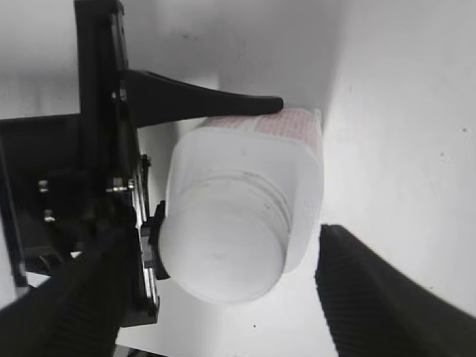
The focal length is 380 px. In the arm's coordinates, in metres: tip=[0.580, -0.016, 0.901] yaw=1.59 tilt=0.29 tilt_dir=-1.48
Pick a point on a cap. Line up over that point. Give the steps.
Cap: pixel (221, 246)
Going straight down, the gripper lands at: (224, 254)
Error right in the picture ≈ 0.002 m
Error up in the picture ≈ 0.009 m
Picture right, in the arm's axes = (cos(yaw), sin(yaw)) = (cos(1.59), sin(1.59)) = (-0.019, 1.000)
Picture up, in the arm's axes = (-sin(yaw), cos(yaw)) = (-1.000, -0.019)
Move = error right · picture right + error up · picture up = 0.002 · (-0.019, 1.000) + 0.009 · (-1.000, -0.019) = (-0.009, 0.002) m
Goal = tip + move = (0.580, -0.016) + (-0.009, 0.002) = (0.571, -0.014) m
Length of the move = √((-0.009)² + 0.002²) = 0.009 m
Lined up to begin with (within 0.02 m)? 0.009 < 0.02, so yes
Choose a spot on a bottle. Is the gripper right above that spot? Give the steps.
Bottle: pixel (290, 156)
Going straight down, the gripper lands at: (224, 254)
Error right in the picture ≈ 0.016 m
Error up in the picture ≈ 0.025 m
Picture right, in the arm's axes = (cos(yaw), sin(yaw)) = (cos(1.59), sin(1.59)) = (-0.019, 1.000)
Picture up, in the arm's axes = (-sin(yaw), cos(yaw)) = (-1.000, -0.019)
Move = error right · picture right + error up · picture up = 0.016 · (-0.019, 1.000) + 0.025 · (-1.000, -0.019) = (-0.025, 0.016) m
Goal = tip + move = (0.580, -0.016) + (-0.025, 0.016) = (0.555, 0.000) m
Length of the move = √((-0.025)² + 0.016²) = 0.030 m
Lined up (within 0.02 m)? 0.030 ≥ 0.02, so no
